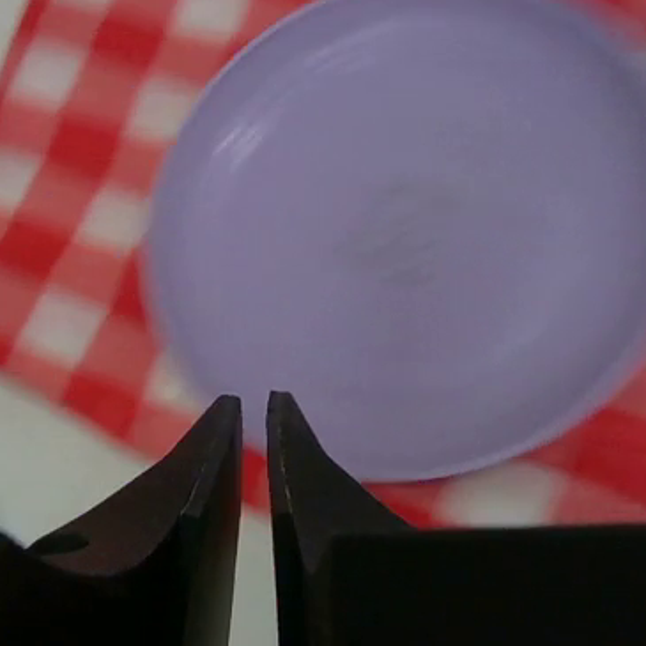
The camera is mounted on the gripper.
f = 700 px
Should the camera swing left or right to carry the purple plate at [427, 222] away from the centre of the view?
left
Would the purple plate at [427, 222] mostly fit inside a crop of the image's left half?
no
